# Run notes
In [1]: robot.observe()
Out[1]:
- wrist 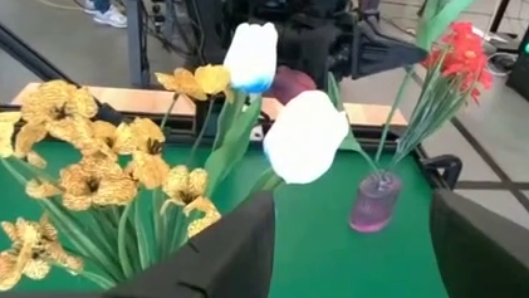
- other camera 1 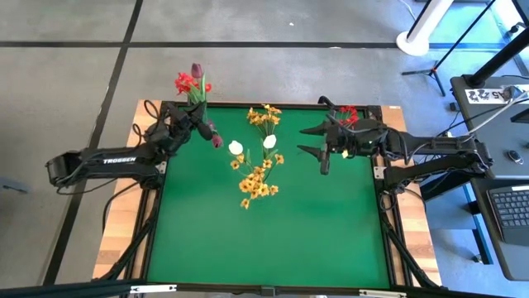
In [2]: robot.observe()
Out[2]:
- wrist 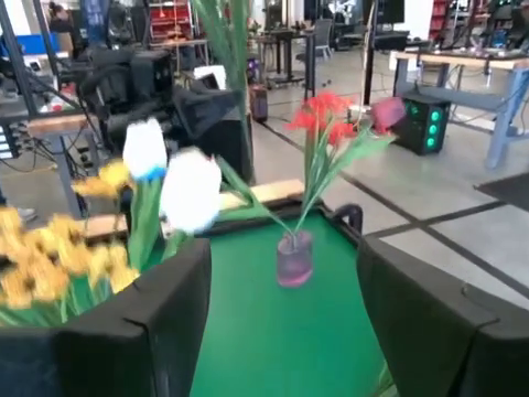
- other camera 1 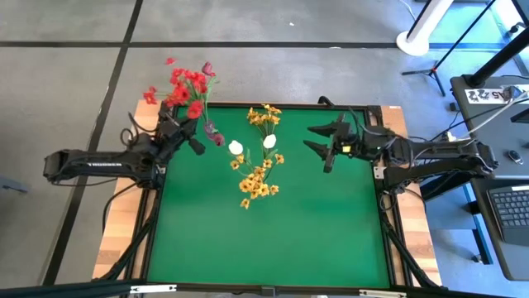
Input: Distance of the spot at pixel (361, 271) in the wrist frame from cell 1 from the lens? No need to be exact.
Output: 0.50m from the camera.
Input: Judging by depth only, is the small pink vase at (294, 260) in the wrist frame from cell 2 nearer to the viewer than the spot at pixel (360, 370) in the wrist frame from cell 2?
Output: no
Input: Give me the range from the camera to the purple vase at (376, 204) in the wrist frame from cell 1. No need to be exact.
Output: It's roughly 0.53m from the lens.
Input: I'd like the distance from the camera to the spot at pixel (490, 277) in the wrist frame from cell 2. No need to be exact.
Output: Approximately 1.81m.
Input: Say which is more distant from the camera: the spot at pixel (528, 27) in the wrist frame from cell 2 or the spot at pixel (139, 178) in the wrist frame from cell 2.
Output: The spot at pixel (528, 27) in the wrist frame from cell 2 is further away.
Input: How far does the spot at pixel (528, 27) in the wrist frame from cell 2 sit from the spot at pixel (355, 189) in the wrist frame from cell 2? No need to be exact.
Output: I'd say 1.93m.
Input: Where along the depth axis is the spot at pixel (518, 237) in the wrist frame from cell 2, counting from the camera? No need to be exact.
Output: Somewhere near 2.12m.
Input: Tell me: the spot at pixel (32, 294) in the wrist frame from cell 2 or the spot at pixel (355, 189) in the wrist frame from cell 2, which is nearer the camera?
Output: The spot at pixel (32, 294) in the wrist frame from cell 2 is closer to the camera.
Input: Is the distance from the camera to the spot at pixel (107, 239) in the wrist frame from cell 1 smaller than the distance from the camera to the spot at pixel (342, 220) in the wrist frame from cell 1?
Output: yes
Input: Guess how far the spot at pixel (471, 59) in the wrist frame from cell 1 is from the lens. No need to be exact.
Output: It's 0.46m away.
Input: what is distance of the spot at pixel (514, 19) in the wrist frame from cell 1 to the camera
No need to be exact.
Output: Depth: 3.95m.
